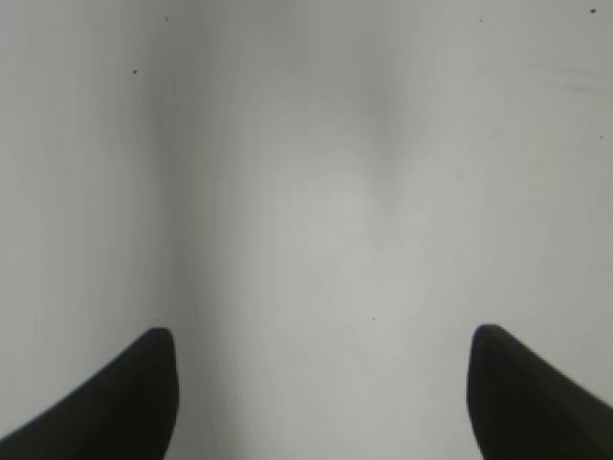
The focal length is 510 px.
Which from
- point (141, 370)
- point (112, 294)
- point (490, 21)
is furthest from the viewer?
point (112, 294)

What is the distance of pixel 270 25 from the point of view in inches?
9.72

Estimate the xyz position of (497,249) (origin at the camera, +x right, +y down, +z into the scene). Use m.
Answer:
(0.100, 0.010, 0.272)

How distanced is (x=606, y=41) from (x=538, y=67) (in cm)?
3.2

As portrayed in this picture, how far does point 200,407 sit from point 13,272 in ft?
0.43

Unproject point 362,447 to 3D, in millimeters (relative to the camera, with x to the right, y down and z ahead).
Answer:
(33, 130, 313)

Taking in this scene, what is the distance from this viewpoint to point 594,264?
27.1 cm

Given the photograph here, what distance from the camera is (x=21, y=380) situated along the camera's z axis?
313mm

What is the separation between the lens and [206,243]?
281 millimetres

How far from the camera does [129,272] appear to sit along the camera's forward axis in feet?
0.95

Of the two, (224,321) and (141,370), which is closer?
(141,370)

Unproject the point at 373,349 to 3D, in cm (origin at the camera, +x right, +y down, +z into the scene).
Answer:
(3.8, 6.7, 29.4)

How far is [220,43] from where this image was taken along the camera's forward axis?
0.25 meters

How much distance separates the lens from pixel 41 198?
27.9 centimetres

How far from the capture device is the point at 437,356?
0.960 feet

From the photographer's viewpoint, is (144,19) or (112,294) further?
(112,294)

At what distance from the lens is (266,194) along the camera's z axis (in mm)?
271

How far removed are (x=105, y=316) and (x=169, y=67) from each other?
5.68 inches

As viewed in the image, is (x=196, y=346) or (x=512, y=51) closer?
(x=512, y=51)

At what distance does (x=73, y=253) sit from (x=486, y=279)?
0.23 m

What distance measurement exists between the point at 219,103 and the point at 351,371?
16.6 cm

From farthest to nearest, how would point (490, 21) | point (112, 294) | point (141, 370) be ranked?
1. point (112, 294)
2. point (490, 21)
3. point (141, 370)

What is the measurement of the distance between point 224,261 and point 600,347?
0.21 meters
